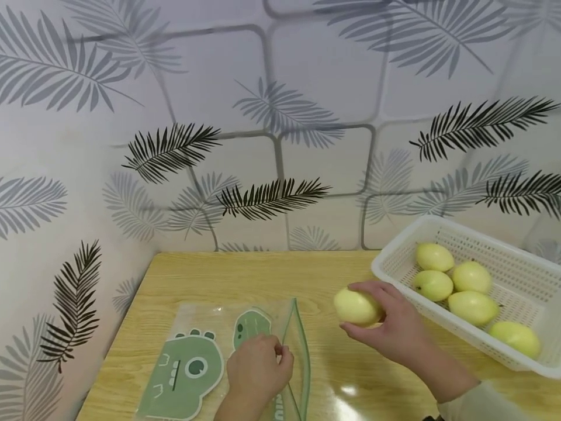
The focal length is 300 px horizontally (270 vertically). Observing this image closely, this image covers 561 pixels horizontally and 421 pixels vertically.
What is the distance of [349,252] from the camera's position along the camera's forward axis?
2.705 ft

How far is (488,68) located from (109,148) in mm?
703

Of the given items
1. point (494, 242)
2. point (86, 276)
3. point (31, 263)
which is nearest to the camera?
point (31, 263)

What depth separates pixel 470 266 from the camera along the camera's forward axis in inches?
26.66

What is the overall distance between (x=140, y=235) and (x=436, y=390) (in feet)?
2.343

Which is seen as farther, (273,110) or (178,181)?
(178,181)

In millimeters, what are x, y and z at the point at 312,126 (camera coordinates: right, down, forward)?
(61, -179, 583)

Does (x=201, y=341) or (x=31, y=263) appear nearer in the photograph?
(x=31, y=263)

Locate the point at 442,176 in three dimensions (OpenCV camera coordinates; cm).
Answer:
(35.6, -8.3, 67.7)

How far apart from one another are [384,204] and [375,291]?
337mm

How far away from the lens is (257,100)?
21.39 inches

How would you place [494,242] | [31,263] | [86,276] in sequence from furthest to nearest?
[494,242], [86,276], [31,263]

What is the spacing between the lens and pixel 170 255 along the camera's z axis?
2.809 ft

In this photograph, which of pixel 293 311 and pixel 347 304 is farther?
pixel 293 311

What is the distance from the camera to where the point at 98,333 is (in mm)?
615

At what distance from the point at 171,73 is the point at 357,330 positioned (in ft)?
1.798

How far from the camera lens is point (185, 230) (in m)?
0.802

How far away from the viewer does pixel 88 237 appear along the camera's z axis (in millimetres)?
618

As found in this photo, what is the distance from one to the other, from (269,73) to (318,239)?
1.561 feet

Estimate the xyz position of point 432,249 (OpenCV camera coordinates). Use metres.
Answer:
(0.360, 0.103, 0.731)

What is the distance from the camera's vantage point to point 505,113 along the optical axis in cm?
55.3

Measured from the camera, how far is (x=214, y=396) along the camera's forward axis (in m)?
0.557

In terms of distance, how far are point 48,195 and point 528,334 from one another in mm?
878
